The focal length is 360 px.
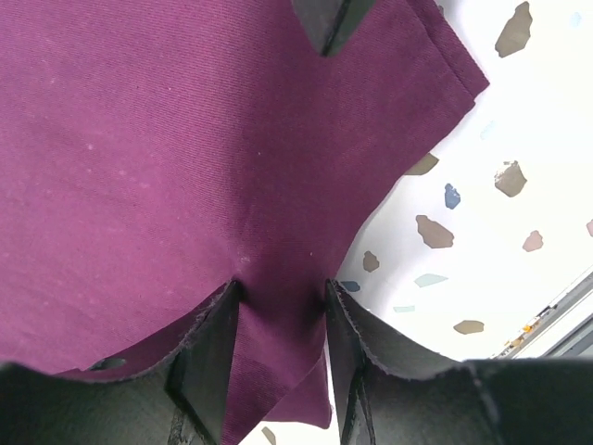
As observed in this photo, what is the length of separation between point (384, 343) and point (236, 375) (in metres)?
0.08

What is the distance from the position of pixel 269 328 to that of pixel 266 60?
98 millimetres

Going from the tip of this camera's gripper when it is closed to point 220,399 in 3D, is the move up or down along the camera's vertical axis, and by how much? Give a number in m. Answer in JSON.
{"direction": "down", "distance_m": 0.027}

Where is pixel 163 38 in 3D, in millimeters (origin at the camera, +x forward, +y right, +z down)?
(122, -47, -64)

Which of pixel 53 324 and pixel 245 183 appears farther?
pixel 53 324

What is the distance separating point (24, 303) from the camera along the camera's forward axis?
7.12 inches

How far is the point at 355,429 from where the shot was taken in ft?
0.26

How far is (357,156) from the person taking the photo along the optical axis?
150 mm

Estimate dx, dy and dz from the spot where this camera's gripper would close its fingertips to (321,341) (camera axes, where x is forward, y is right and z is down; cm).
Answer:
(0.5, 1.6, 2.5)

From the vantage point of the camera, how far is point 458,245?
6.66 inches

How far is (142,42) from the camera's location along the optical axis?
0.12 m

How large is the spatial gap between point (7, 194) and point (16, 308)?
60 millimetres

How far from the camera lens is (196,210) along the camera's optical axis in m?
0.14

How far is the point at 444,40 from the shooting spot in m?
0.14

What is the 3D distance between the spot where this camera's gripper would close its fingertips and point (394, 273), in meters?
0.06

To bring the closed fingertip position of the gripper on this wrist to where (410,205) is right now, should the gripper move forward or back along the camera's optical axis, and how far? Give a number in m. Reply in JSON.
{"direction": "forward", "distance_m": 0.022}

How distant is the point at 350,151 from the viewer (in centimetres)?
14.8

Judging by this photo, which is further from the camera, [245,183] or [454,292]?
[454,292]

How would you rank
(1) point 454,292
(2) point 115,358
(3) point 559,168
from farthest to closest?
(1) point 454,292 > (3) point 559,168 > (2) point 115,358

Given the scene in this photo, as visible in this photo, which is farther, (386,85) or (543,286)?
(543,286)

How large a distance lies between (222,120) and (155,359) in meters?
0.08

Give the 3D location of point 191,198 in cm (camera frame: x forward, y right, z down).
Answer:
(13.6, -4.2, -1.0)

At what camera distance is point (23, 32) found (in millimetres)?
136

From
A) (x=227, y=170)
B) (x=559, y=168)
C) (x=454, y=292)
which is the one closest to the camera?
(x=227, y=170)

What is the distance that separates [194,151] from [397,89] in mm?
84

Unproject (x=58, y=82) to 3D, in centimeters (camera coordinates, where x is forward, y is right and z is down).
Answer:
(14.1, -9.6, -5.6)

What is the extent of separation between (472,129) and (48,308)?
0.716ft
